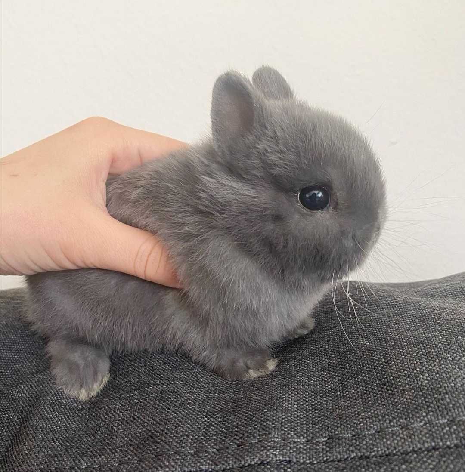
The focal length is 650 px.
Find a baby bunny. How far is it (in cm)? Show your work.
Position in the image: (223, 239)
Edge pixels: (55, 378), (356, 131)
Size in pixels = √((356 − 55)² + (378 − 131)²) = 389 px
Physical size ≈ 15.5 cm
Distance from the camera = focal length × physical size / size in pixels = 650 × 15.5 / 389 = 25.9 cm
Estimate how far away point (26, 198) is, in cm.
27.2
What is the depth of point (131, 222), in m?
0.277
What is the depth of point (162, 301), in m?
0.277
